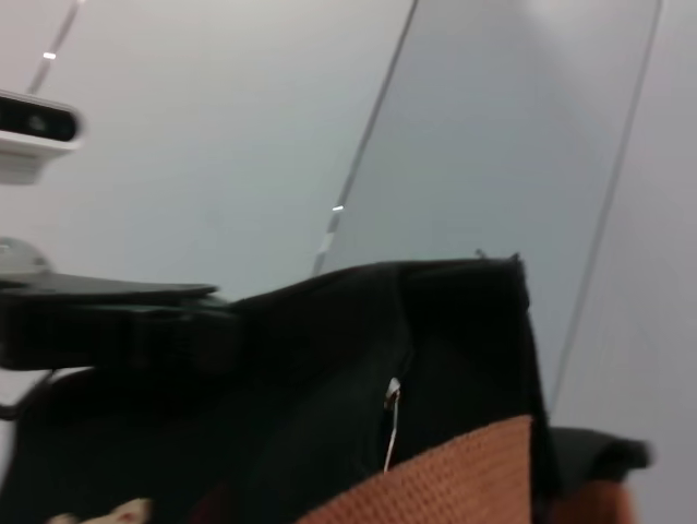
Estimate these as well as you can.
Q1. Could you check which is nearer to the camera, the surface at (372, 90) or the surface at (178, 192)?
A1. surface at (178, 192)

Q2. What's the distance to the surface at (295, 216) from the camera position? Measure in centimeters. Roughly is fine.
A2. 90

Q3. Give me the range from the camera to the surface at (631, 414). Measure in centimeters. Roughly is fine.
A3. 54

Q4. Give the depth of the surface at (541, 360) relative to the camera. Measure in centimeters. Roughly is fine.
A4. 61

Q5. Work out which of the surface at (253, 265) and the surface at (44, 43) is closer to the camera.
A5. surface at (44, 43)

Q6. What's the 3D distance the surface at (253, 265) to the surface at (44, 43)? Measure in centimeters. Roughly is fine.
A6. 34

